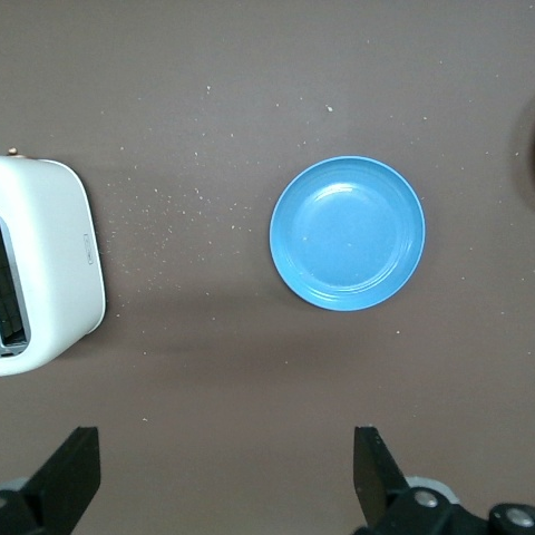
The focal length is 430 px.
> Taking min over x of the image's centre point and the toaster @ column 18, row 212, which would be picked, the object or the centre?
the object
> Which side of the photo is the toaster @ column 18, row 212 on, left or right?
left
